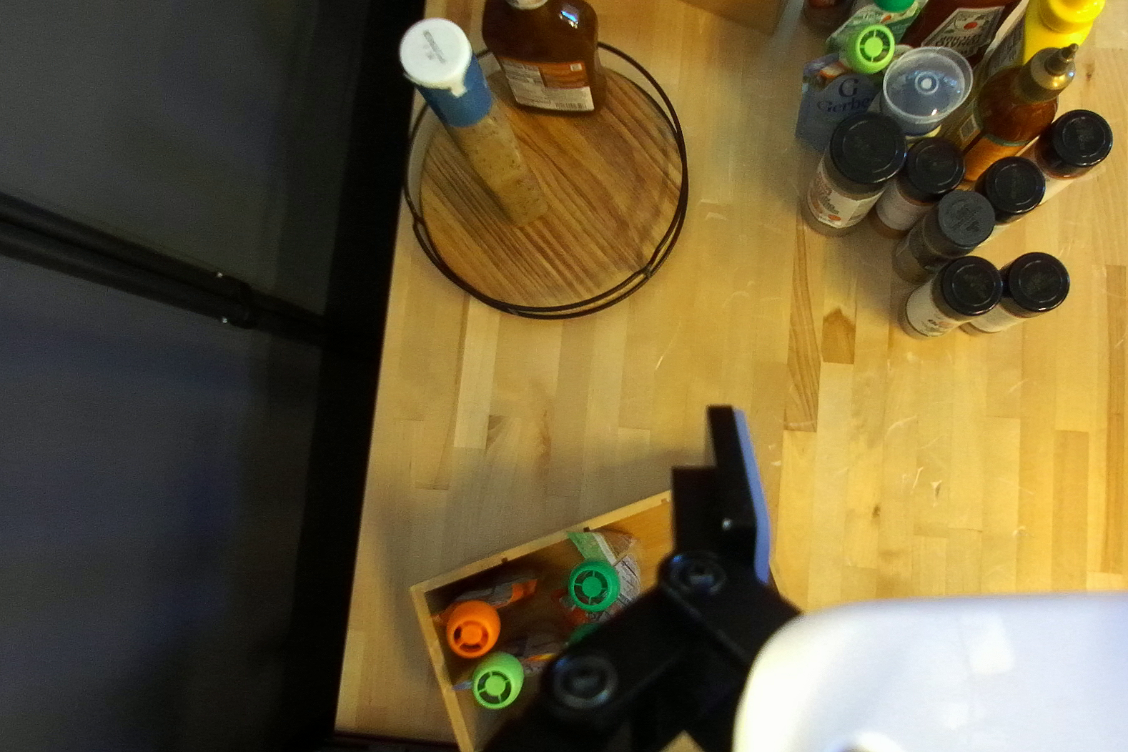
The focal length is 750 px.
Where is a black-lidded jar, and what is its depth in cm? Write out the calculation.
Location: (954, 227)
Edge pixels: (923, 217), (961, 256)
Apparent size = sqrt((961 - 923)^2 + (256 - 217)^2) = 54 px
Actual size ≈ 4.0 cm
Distance from the camera = focal length * actual size / apparent size = 750 * 4.0 / 54 = 55.6 cm
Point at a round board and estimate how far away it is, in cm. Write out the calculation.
Location: (554, 268)
Edge pixels: (546, 114), (555, 316)
Apparent size = sqrt((555 - 546)^2 + (316 - 114)^2) = 202 px
Actual size ≈ 17.9 cm
Distance from the camera = focal length * actual size / apparent size = 750 * 17.9 / 202 = 66.5 cm
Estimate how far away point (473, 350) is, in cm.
66.2
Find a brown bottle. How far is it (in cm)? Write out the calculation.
Location: (540, 26)
Edge pixels: (487, 46), (596, 46)
Apparent size = 596 - 487 = 109 px
Actual size ≈ 8.2 cm
Distance from the camera = focal length * actual size / apparent size = 750 * 8.2 / 109 = 56.4 cm
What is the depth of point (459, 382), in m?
0.659
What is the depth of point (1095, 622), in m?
0.077
